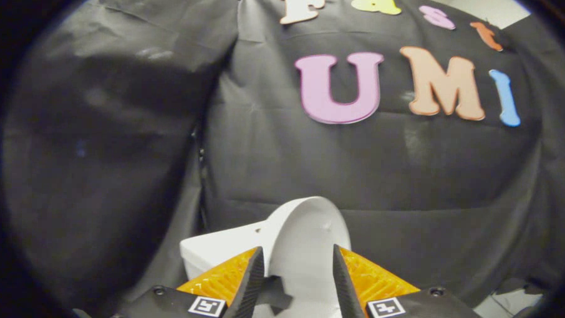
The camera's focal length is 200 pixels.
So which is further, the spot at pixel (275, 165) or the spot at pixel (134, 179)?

the spot at pixel (275, 165)

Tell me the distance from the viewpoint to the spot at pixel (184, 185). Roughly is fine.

roughly 0.62 meters

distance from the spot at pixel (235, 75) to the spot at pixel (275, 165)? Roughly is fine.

roughly 0.46 meters

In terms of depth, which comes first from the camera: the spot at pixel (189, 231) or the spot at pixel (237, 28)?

the spot at pixel (189, 231)

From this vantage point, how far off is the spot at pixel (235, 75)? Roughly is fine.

roughly 0.76 meters

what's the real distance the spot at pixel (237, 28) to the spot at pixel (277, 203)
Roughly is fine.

roughly 0.88 meters

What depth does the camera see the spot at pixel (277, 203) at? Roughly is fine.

roughly 0.66 meters

